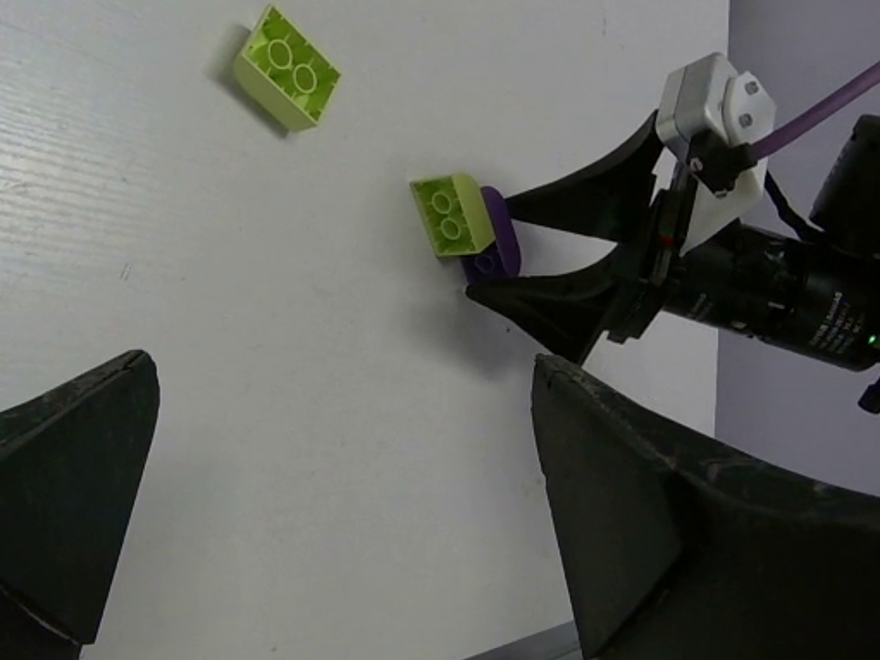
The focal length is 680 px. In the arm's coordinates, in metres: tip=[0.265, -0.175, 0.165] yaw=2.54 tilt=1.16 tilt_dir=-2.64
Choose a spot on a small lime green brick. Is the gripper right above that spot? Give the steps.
Small lime green brick: pixel (281, 69)
Where the gripper would land: (66, 356)
Gap right in the picture ~ 0.078 m
Gap up in the picture ~ 0.126 m
Picture right, in the arm's axes = (cos(yaw), sin(yaw)) = (cos(2.54), sin(2.54)) = (-0.824, 0.566)
Picture up, in the arm's axes = (-sin(yaw), cos(yaw)) = (-0.566, -0.824)
Move = gap right * picture right + gap up * picture up = 0.078 * (-0.824, 0.566) + 0.126 * (-0.566, -0.824) = (-0.136, -0.060) m
Target = tip + move = (0.265, -0.175) + (-0.136, -0.060) = (0.129, -0.235) m
Length of the move = sqrt((-0.136)**2 + (-0.060)**2) = 0.149 m
Lined up (within 0.02 m)? 0.149 >= 0.02, so no
